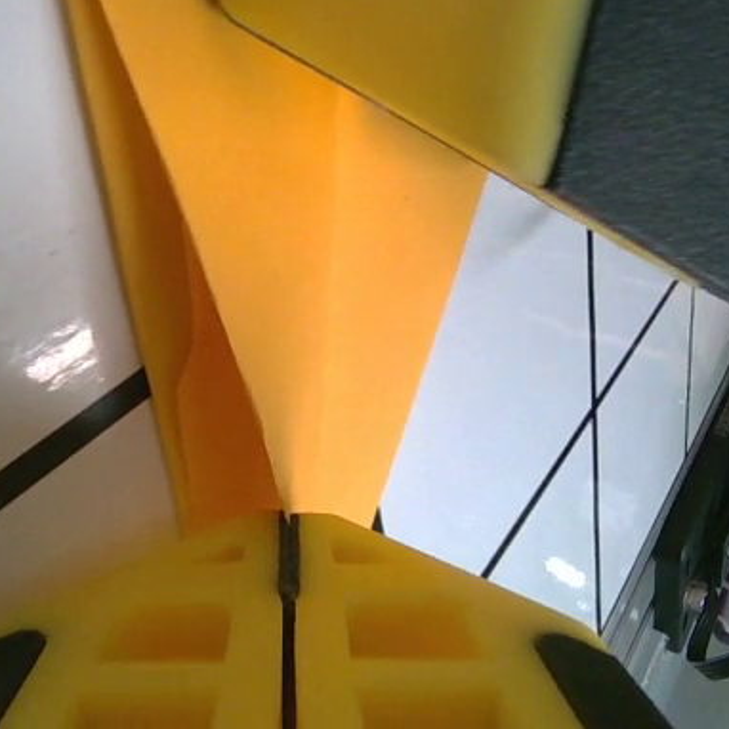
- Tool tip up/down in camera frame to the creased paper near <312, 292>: up
